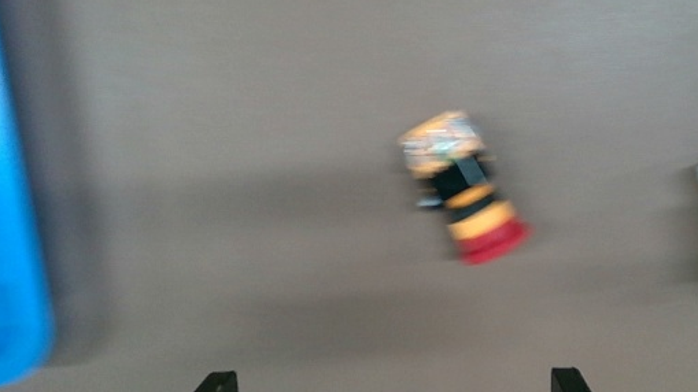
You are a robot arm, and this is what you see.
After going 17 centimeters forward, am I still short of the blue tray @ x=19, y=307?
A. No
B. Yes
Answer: A
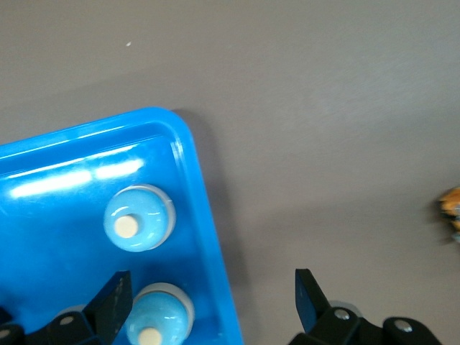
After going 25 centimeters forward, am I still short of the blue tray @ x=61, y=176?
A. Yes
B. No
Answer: B
